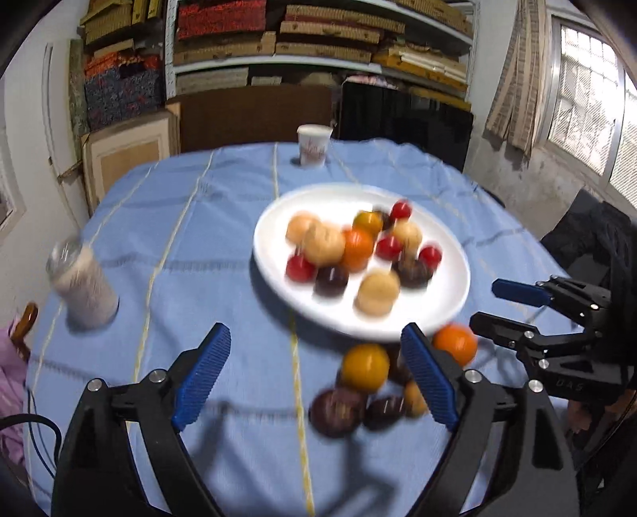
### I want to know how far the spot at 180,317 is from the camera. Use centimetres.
Approx. 21.0 cm

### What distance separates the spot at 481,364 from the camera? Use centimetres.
Approx. 19.4 cm

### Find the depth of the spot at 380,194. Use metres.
Approx. 0.360 m

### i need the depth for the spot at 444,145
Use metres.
Approx. 1.357 m

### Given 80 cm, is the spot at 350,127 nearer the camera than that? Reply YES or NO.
NO

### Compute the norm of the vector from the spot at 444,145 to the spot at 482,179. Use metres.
Approx. 0.391 m

